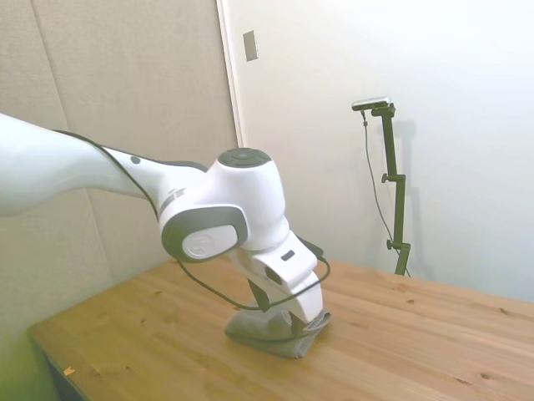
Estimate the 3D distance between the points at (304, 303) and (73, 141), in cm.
36.6
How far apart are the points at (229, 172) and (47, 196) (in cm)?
20.4
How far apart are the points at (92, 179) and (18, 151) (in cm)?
12.3
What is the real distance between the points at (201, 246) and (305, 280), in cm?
15.9
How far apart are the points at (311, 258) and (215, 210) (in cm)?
15.8
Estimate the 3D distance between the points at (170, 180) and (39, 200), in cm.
16.6
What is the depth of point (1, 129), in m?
0.316
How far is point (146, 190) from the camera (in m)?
0.491
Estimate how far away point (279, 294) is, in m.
0.518
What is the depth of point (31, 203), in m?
0.348
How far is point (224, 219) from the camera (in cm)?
40.8
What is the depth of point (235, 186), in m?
0.412
